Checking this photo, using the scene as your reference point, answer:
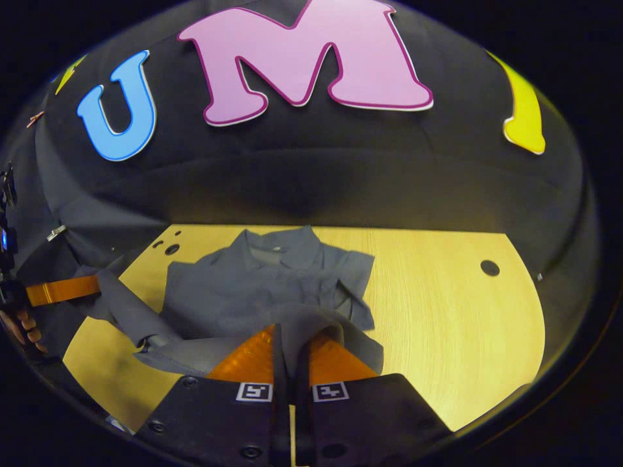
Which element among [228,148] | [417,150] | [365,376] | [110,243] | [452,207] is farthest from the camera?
[110,243]

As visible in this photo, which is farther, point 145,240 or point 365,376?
point 145,240

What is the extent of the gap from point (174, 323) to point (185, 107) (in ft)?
1.39

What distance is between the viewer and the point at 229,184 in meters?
0.41

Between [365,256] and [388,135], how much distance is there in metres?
0.25

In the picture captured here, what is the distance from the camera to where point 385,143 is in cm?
29.1

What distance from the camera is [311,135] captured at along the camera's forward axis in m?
0.30

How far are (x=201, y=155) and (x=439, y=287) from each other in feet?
1.77

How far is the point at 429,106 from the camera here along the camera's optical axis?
0.690 ft

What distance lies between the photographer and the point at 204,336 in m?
0.26

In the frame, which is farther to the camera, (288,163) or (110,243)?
(110,243)

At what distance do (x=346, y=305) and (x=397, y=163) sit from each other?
28.2cm

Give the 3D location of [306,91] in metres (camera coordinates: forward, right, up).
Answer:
(0.225, 0.001, 0.224)

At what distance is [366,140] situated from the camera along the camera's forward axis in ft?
0.96

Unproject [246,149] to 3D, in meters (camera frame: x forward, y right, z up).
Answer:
(0.325, -0.109, 0.168)

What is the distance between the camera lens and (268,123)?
278mm

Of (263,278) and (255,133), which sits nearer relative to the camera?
(255,133)

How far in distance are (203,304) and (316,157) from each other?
347 millimetres

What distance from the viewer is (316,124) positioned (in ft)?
0.91

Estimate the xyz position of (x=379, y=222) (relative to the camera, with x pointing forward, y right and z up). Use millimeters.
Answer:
(462, 158, 30)

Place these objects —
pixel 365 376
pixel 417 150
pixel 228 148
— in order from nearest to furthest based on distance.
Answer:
pixel 365 376 < pixel 417 150 < pixel 228 148

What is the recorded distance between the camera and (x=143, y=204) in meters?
0.48

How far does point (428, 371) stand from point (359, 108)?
17.38 inches
